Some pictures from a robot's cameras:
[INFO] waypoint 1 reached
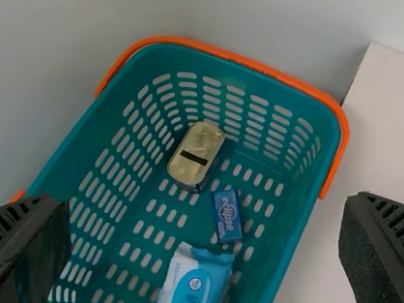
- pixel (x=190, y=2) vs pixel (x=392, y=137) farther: Pixel (x=190, y=2).
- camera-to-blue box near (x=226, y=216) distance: 538 millimetres.
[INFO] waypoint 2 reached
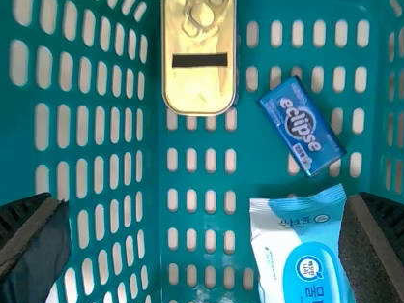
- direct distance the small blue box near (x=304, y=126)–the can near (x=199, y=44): 103 millimetres.
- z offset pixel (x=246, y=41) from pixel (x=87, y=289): 71 millimetres.
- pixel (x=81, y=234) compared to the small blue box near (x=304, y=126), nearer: Pixel (x=81, y=234).
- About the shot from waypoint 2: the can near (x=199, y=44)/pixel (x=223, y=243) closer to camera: The can near (x=199, y=44).
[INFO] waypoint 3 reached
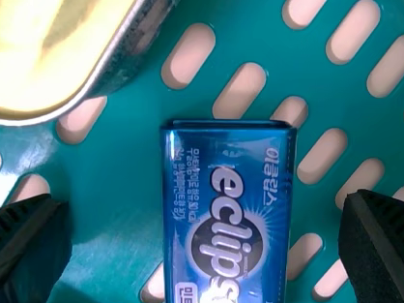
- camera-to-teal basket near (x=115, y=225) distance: 133 millimetres.
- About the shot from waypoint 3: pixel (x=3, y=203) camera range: 132 millimetres.
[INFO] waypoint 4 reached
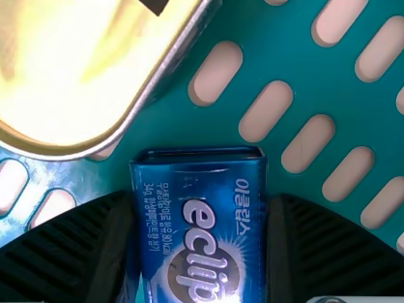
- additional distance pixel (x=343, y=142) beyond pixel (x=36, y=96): 52 millimetres.
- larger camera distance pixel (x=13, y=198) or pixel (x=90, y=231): Pixel (x=13, y=198).
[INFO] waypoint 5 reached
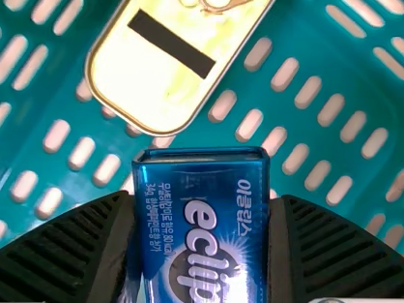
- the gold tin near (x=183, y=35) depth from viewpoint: 177 millimetres.
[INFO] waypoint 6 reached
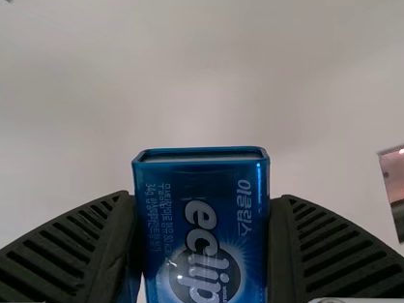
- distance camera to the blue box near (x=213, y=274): 112 millimetres.
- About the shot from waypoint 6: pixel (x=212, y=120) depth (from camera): 228 millimetres.
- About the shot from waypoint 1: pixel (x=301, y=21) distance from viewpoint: 541 millimetres.
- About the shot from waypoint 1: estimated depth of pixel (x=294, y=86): 434 millimetres.
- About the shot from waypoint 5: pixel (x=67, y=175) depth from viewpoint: 236 millimetres.
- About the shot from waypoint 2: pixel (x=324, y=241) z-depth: 278 millimetres.
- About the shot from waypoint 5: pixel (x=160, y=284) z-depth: 115 millimetres.
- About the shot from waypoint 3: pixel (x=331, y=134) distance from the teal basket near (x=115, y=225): 81 millimetres.
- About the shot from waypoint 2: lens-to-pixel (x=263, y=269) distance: 291 millimetres.
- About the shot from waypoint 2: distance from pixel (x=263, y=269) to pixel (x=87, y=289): 130 millimetres.
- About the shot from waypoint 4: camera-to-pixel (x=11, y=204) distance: 127 millimetres.
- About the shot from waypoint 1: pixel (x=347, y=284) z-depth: 381 millimetres.
